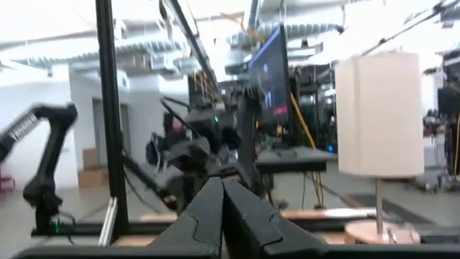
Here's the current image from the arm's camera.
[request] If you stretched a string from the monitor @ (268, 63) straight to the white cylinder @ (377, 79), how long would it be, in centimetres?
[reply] 78.5 centimetres
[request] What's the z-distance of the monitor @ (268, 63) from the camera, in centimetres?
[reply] 127.4 centimetres
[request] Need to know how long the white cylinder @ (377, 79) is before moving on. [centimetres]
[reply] 23.9 centimetres
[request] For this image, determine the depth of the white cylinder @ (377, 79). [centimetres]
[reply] 52.6 centimetres
